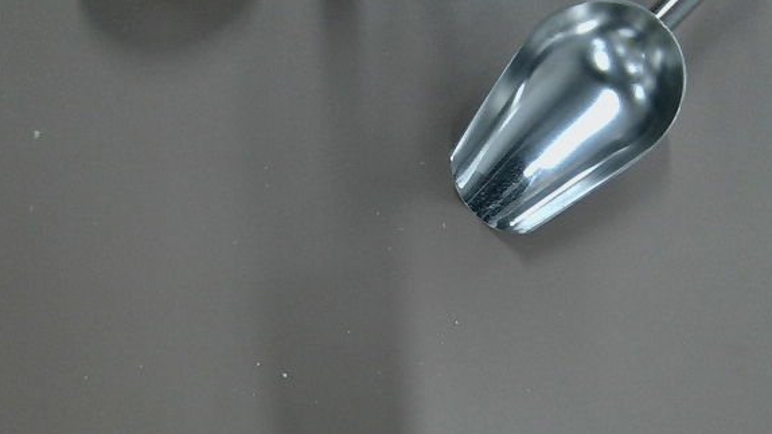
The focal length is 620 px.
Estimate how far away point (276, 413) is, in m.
0.408
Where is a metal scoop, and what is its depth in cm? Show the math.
Position in the image: (589, 93)
Edges: (543, 23), (670, 124)
Size in the image = √((670 − 543)² + (124 − 23)²) = 162 px
Real size ≈ 9.4 cm
Distance = focal length × real size ÷ size in the image = 620 × 9.4 ÷ 162 = 36.0 cm
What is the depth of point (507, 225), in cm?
38.3
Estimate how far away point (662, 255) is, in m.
0.383
